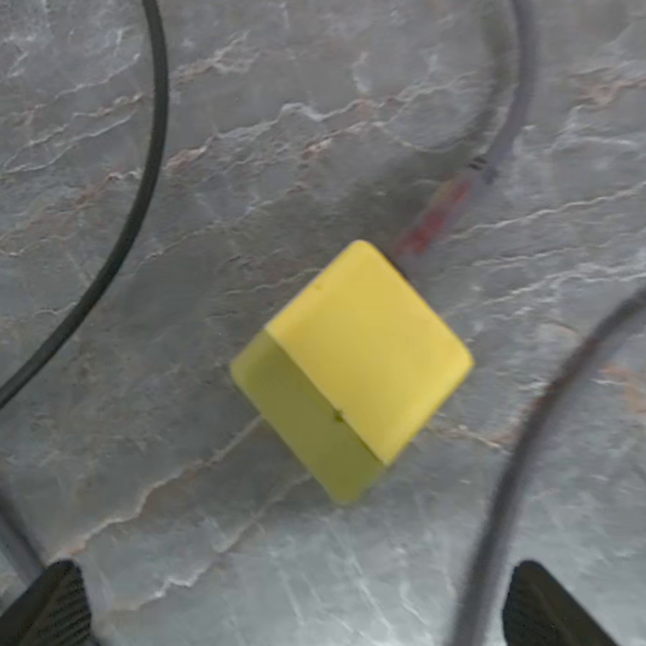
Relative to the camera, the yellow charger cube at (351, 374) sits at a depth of 0.128 m.
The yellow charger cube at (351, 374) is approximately 0.044 m in width.
